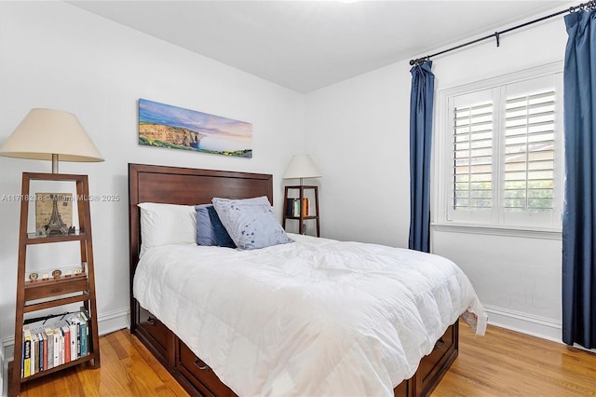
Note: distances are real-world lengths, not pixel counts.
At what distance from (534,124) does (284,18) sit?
2.17m

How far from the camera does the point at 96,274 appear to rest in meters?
2.25

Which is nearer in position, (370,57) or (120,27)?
(120,27)

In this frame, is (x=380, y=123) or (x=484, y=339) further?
(x=380, y=123)

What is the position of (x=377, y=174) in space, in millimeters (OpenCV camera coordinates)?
(903, -269, 3244)

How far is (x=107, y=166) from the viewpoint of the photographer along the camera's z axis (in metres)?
2.31

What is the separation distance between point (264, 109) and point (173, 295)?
2.52 m

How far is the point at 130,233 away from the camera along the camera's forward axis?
228 centimetres

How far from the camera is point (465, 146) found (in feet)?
8.71

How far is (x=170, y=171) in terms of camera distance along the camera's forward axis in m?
2.55

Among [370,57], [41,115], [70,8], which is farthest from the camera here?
[370,57]

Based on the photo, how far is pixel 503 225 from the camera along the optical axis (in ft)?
7.95

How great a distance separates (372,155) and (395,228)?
0.87 m

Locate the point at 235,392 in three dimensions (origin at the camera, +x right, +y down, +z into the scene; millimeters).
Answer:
(-262, 810, 1193)

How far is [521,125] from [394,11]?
4.54 ft

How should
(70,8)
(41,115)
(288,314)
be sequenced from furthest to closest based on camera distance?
(70,8), (41,115), (288,314)

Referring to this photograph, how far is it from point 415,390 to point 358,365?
2.37 ft

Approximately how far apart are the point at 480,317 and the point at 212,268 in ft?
5.56

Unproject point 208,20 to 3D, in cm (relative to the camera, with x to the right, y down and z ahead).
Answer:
(-73, -144, 233)

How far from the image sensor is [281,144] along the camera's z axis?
3.74 metres

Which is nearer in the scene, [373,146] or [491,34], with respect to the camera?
[491,34]

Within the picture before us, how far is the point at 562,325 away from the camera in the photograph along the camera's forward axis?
211 centimetres

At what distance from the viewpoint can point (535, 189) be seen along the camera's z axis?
229 cm
